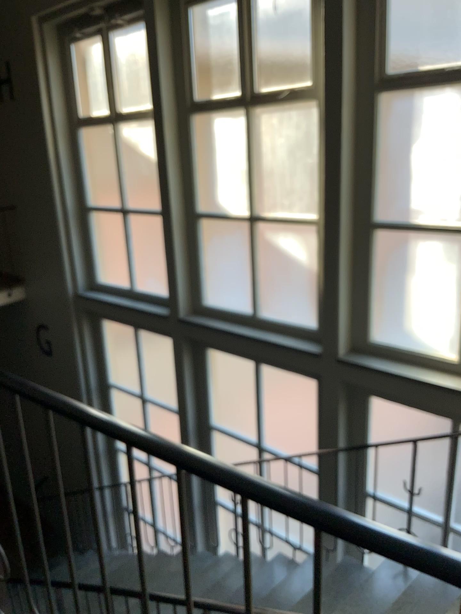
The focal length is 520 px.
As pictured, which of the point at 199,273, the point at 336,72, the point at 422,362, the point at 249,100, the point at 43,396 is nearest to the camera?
the point at 43,396

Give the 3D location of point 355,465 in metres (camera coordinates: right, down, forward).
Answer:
(0.92, 1.19, 3.86)

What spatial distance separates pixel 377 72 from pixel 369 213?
863mm

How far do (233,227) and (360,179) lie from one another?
4.57 feet

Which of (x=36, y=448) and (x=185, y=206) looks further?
(x=185, y=206)

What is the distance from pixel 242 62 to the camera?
151 inches

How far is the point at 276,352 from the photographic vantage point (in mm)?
4078

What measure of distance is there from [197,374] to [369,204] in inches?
91.9

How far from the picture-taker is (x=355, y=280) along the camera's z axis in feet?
11.8

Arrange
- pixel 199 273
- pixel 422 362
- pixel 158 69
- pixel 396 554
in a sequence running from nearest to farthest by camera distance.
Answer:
pixel 396 554, pixel 422 362, pixel 158 69, pixel 199 273

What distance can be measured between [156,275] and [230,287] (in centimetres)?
79

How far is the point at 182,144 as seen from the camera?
440cm

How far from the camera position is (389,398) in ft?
11.4

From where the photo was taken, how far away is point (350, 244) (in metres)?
3.52

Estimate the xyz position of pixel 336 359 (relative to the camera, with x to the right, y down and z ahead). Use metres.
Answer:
(0.74, 0.39, 3.69)

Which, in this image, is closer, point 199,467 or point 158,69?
point 199,467

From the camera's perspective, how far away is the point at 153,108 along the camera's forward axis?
434 centimetres

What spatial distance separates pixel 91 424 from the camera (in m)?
1.11

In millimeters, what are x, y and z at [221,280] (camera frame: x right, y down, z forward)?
(-94, -219, 4645)

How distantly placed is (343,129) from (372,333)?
142cm

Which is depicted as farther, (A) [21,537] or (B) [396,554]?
(A) [21,537]

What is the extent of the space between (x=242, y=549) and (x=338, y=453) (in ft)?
10.1

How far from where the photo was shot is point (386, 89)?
3146 mm
